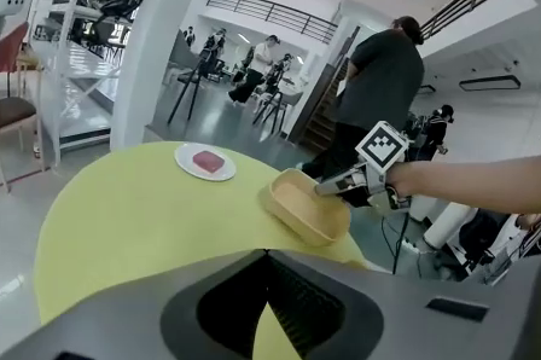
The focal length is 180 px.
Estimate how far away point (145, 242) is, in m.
0.20
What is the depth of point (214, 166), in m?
0.42
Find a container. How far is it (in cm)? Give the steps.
Location: (316, 218)
Edge pixels: (274, 180), (341, 236)
Size in pixels = sqrt((341 - 274)**2 + (236 - 180)**2) = 87 px
Real size ~ 19.1 cm
Distance from the camera = focal length * real size / size in pixels = 180 * 19.1 / 87 = 39.5 cm
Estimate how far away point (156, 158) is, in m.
0.36
